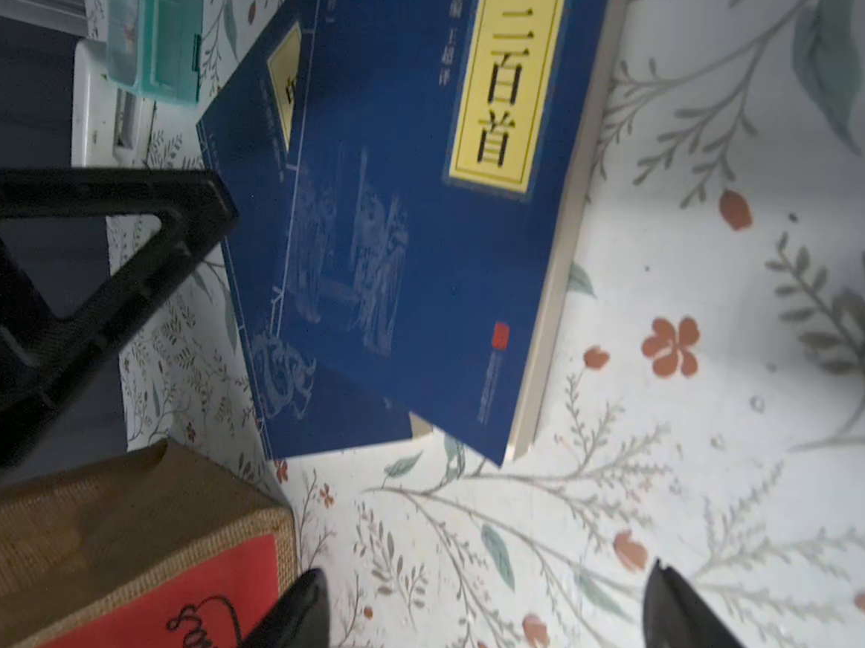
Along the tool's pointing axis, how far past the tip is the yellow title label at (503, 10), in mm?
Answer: 106 millimeters
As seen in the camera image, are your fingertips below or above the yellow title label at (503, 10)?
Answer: below
